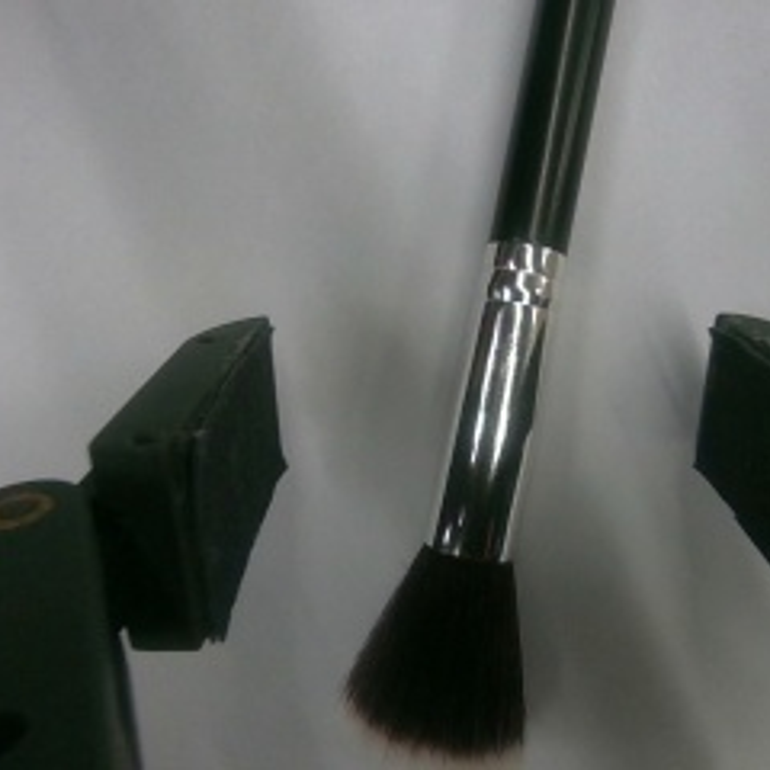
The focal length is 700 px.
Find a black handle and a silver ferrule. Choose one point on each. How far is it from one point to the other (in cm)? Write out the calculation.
Black handle: at (553, 117), depth ≈ 10.4 cm
Silver ferrule: at (495, 415), depth ≈ 10.3 cm
Difference across the image ≈ 4.5 cm
Depth difference = 10.4 - 10.3 = 0.1 cm
Total distance = √(difference across the image² + depth difference²) = √(4.5² + 0.1²) = 4.5 cm
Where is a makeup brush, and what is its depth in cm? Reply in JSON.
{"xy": [434, 681], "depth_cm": 9.8}
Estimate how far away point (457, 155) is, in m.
0.115
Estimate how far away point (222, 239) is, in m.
0.117
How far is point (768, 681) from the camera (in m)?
0.111
